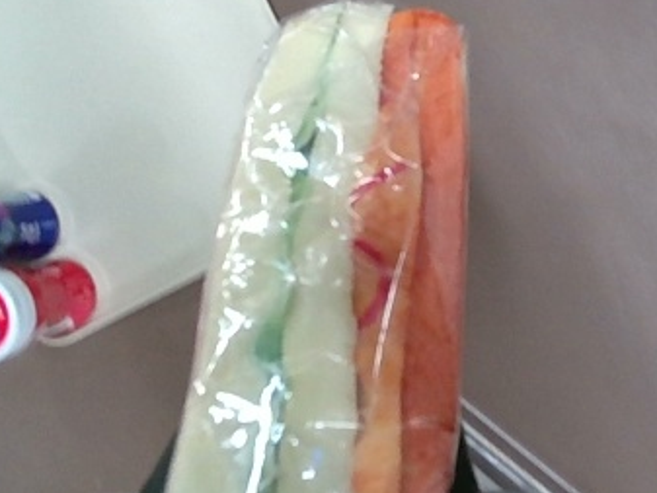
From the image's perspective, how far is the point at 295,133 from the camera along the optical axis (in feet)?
0.446

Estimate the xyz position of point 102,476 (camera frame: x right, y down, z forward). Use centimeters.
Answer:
(-16.0, 16.3, 55.4)

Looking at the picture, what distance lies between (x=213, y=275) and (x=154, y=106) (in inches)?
15.76

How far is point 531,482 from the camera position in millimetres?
454

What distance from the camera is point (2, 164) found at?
0.549 metres

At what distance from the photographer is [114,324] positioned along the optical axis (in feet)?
1.762

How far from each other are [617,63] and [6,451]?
503 mm

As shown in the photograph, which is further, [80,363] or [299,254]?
[80,363]

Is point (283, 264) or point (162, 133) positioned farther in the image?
point (162, 133)

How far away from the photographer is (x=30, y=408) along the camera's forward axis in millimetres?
567

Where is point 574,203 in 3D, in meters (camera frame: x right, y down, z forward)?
(0.144, -0.025, 0.433)

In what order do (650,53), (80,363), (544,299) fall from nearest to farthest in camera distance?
(650,53) → (544,299) → (80,363)

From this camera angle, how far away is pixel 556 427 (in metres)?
0.451

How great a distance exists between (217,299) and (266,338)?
11mm

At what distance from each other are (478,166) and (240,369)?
34.8 cm

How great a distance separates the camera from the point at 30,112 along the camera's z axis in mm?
538

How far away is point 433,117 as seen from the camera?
14.0cm

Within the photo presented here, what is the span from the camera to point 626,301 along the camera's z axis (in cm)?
43.0

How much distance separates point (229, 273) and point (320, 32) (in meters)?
0.053

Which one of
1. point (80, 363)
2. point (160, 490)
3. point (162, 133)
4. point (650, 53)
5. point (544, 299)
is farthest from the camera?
point (80, 363)

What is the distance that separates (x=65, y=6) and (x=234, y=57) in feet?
0.440

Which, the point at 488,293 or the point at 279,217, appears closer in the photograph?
the point at 279,217

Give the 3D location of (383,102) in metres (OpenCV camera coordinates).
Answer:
(0.010, -0.027, 0.139)
